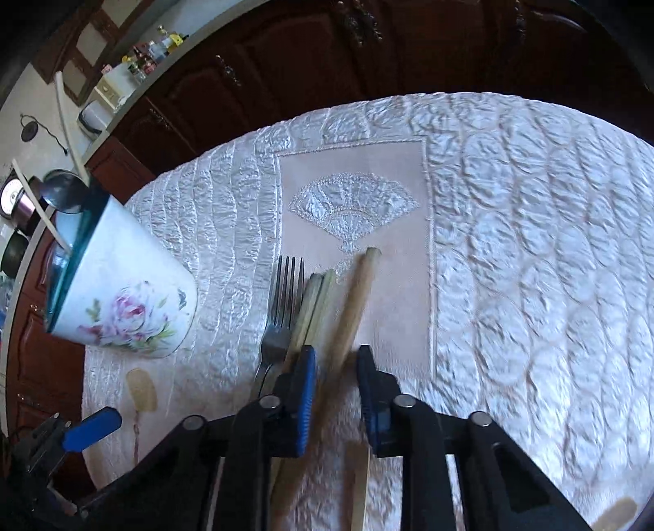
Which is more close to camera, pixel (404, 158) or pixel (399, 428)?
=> pixel (399, 428)
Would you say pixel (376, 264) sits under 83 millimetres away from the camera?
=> no
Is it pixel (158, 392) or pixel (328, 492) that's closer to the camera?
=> pixel (328, 492)
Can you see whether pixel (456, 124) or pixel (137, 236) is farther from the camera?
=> pixel (137, 236)
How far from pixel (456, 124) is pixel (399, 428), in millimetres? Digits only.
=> 155
